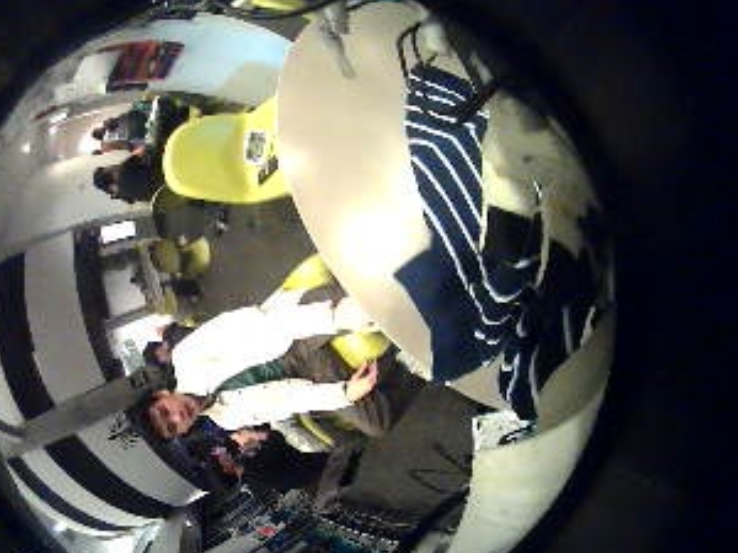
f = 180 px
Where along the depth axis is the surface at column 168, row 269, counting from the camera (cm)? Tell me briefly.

Looking through the camera, the surface at column 168, row 269 is about 123.6 cm away.

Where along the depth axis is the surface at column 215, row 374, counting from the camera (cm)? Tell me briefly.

Looking through the camera, the surface at column 215, row 374 is about 39.3 cm away.

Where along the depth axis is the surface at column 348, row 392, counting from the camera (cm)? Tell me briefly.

Looking through the camera, the surface at column 348, row 392 is about 58.3 cm away.

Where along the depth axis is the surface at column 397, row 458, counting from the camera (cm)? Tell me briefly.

Looking through the camera, the surface at column 397, row 458 is about 124.8 cm away.

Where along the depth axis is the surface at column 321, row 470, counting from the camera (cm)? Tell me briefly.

Looking through the camera, the surface at column 321, row 470 is about 76.9 cm away.

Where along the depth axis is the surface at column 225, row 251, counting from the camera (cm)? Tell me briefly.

Looking through the camera, the surface at column 225, row 251 is about 170.3 cm away.

